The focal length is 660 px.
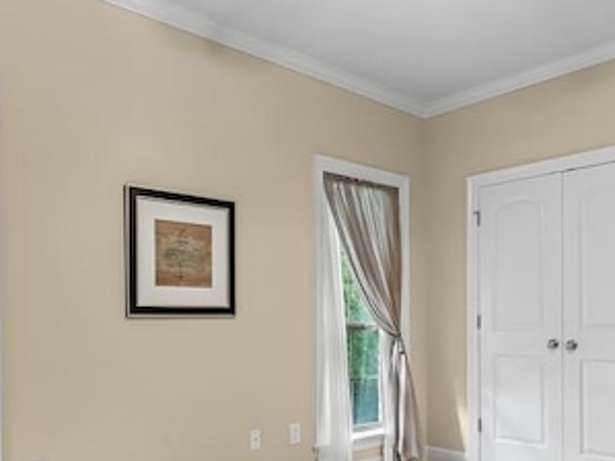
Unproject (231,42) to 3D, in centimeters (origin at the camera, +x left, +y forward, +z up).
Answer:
(44, 386, 107)

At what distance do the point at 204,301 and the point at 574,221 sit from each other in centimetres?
236

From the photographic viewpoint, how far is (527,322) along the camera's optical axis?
441cm

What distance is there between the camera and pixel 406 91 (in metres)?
4.89

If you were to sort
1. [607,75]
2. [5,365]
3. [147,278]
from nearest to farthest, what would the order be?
1. [5,365]
2. [147,278]
3. [607,75]

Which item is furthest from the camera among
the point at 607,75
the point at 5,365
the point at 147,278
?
the point at 607,75

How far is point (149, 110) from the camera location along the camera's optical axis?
3.46 meters

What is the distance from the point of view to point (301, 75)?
429cm

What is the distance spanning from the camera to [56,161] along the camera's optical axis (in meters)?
3.07

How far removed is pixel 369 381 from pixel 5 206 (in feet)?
9.03

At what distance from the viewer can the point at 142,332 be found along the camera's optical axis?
333 cm

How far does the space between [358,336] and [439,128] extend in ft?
5.62

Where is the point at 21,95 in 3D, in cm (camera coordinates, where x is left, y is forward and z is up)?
(128, 298, 60)

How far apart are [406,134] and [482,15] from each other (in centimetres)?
145

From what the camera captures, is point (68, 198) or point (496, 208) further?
point (496, 208)

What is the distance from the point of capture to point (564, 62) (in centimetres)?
432

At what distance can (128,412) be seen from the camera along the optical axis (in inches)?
127

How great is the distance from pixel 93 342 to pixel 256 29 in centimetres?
196

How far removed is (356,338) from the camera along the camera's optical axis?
4618mm

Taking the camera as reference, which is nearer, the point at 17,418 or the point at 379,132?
the point at 17,418

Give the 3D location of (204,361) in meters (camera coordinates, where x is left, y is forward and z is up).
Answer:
(0.56, 3.58, -0.71)

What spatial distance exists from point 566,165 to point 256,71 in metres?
2.05

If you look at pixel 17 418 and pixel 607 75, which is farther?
pixel 607 75
